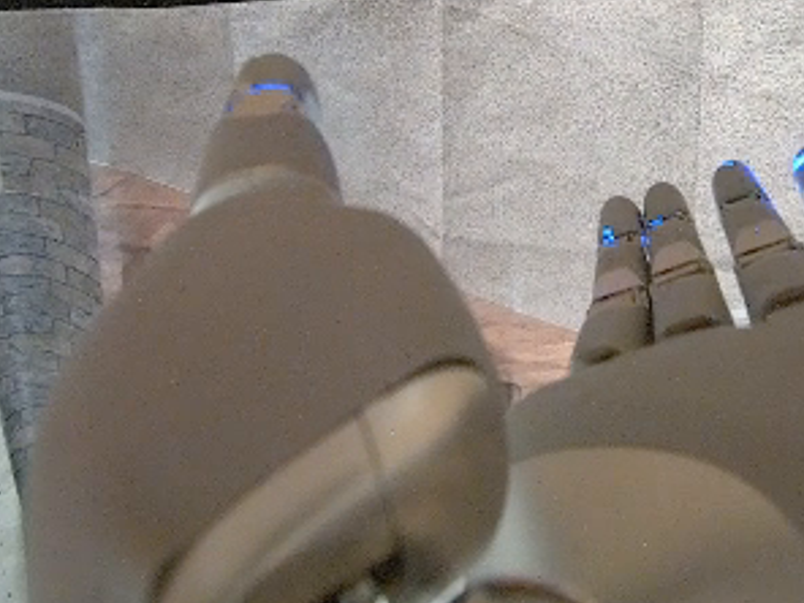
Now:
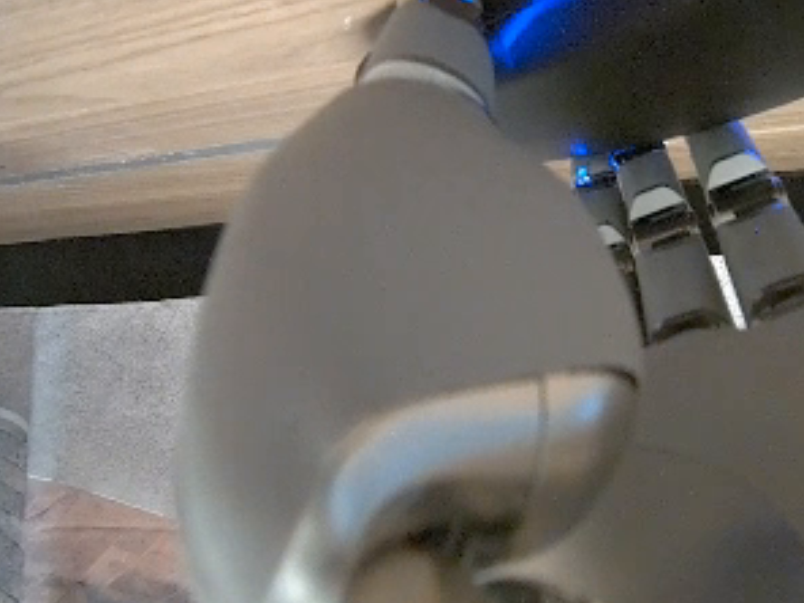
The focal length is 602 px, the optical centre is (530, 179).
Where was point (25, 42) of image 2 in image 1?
out of view
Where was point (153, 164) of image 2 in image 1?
out of view
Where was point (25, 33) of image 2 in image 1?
out of view
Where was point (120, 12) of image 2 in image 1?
out of view
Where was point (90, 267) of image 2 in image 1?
out of view
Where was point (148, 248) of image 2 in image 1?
out of view
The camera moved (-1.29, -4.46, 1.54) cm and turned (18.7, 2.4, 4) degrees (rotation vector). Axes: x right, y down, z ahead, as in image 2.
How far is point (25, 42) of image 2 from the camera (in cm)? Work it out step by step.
Same point in image 1: out of view, so can't triangulate
Estimated depth: about 17.7 cm
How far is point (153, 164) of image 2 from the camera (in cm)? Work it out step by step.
Same point in image 1: out of view, so can't triangulate
Estimated depth: about 34.1 cm
